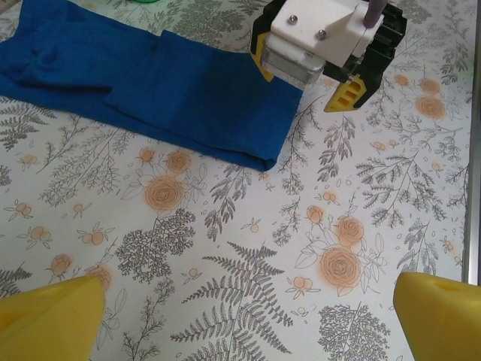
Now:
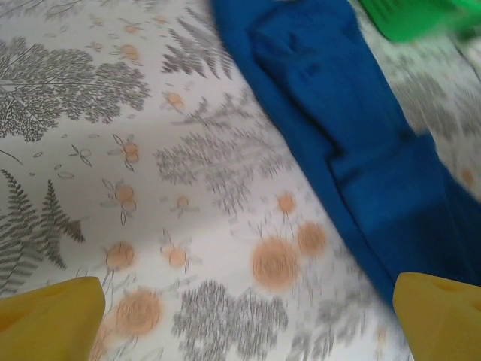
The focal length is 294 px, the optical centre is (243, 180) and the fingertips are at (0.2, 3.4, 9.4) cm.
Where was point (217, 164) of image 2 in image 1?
[85, 171]
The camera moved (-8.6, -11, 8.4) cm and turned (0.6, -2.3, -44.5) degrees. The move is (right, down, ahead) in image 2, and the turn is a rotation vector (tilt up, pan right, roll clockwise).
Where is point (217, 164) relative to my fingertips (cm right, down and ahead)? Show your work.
Same point in image 1: (85, 171)
Lens distortion: small
With the camera's turn undone = (85, 171) rotated by (-0.6, 2.3, 44.5) degrees = (148, 72)
Shift in y = 72 - 164 = -92 px
Pixels from centre = 72 - 180 = -108 px
Depth = (focal length · move down - pixels from centre · move ahead) / shift = (294 · (-11) - (-108) · 8.4) / (-92) = (-3234 - (-907.2)) / (-92) = -2326.8 / (-92) = 25.3 cm
Right of the camera = (x - centre x) · depth / focal length = (217 - 243) · 25.3 / 294 = -2.2 cm
Down from the camera = (y - centre y) · depth / focal length = (164 - 180) · 25.3 / 294 = -1.4 cm
From the fingertips = (right, down, depth) - fingertips = (-2.2, -1.4, 25.3) - (0.2, 3.4, 9.4) = (-2.4, -4.8, 15.9) cm
If I closed now, would that point be between the fingertips? no
